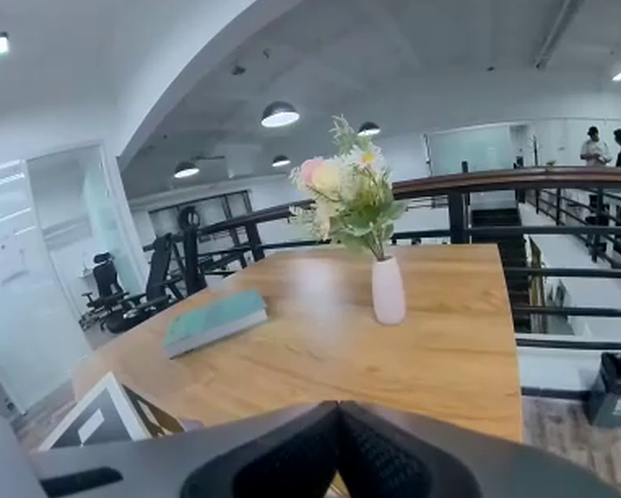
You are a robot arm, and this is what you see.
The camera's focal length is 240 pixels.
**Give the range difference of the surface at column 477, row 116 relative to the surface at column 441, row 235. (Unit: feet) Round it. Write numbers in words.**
Ten feet

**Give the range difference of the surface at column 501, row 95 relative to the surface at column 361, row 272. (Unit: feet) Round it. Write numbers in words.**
Nine feet

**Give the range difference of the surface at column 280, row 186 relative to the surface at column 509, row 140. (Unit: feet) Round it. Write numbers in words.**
Eight feet

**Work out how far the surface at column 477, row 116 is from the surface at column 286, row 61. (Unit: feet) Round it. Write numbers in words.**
Twelve feet

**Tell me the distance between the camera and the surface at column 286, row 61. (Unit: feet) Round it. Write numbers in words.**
Eleven feet

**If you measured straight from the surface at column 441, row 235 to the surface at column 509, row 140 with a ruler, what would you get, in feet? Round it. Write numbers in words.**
Seventeen feet

